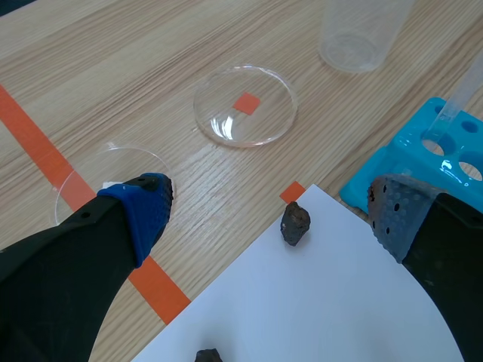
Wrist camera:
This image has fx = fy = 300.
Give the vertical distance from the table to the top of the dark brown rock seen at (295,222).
0.8 inches
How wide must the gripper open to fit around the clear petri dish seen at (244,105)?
3.6 inches
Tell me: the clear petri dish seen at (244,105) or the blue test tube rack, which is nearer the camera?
the blue test tube rack
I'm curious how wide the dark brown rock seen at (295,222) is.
0.7 inches
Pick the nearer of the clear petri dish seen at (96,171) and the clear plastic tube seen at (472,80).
the clear plastic tube
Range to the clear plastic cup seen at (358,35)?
10.0 inches
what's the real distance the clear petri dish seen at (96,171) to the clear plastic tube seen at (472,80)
9.7 inches
